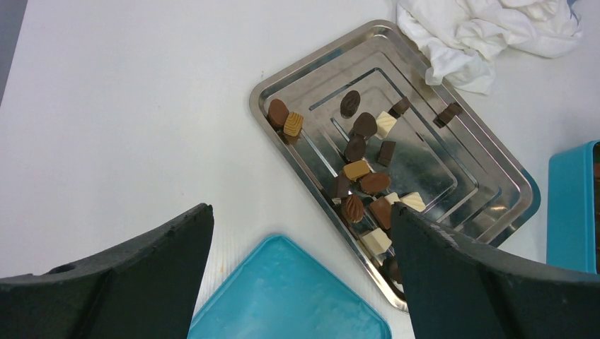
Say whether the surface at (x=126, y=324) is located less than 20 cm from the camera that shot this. yes
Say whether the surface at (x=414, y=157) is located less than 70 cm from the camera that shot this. yes
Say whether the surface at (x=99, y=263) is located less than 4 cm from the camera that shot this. no
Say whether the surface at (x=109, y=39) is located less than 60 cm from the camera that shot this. yes
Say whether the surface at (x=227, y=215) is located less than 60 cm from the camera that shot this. yes
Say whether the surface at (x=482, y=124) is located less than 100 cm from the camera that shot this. yes
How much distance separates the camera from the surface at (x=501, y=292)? roughly 6.5 cm
